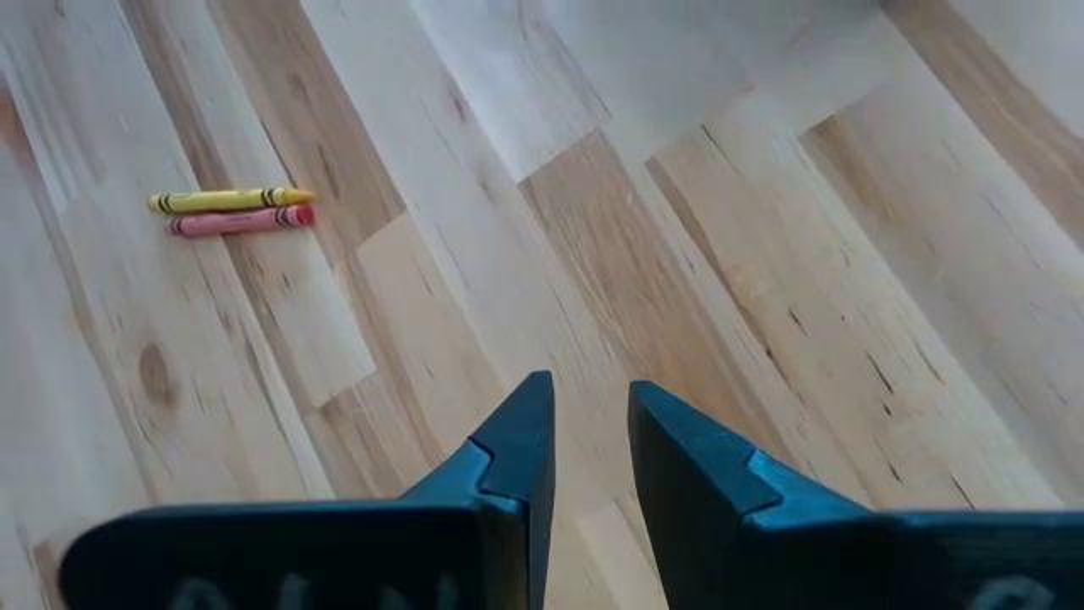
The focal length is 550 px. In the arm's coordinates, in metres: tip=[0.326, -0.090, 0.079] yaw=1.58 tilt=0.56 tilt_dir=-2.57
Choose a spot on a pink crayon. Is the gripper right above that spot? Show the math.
Pink crayon: pixel (197, 226)
Going straight down, the gripper lands at: (662, 385)
Offset right in the picture ≈ -0.209 m
Offset up in the picture ≈ 0.070 m
Picture right, in the arm's axes = (cos(yaw), sin(yaw)) = (cos(1.58), sin(1.58)) = (-0.009, 1.000)
Picture up, in the arm's axes = (-sin(yaw), cos(yaw)) = (-1.000, -0.009)
Move = offset right × picture right + offset up × picture up = -0.209 × (-0.009, 1.000) + 0.070 × (-1.000, -0.009) = (-0.068, -0.210) m
Goal = tip + move = (0.326, -0.090) + (-0.068, -0.210) = (0.258, -0.300) m
Length of the move = √((-0.068)² + (-0.210)²) = 0.221 m
Lined up (within 0.02 m)? 0.221 ≥ 0.02, so no
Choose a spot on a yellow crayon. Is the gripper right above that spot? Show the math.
Yellow crayon: pixel (261, 197)
Going straight down, the gripper lands at: (662, 385)
Offset right in the picture ≈ -0.171 m
Offset up in the picture ≈ 0.080 m
Picture right, in the arm's axes = (cos(yaw), sin(yaw)) = (cos(1.58), sin(1.58)) = (-0.009, 1.000)
Picture up, in the arm's axes = (-sin(yaw), cos(yaw)) = (-1.000, -0.009)
Move = offset right × picture right + offset up × picture up = -0.171 × (-0.009, 1.000) + 0.080 × (-1.000, -0.009) = (-0.078, -0.172) m
Goal = tip + move = (0.326, -0.090) + (-0.078, -0.172) = (0.248, -0.262) m
Length of the move = √((-0.078)² + (-0.172)²) = 0.189 m
Lined up (within 0.02 m)? 0.189 ≥ 0.02, so no
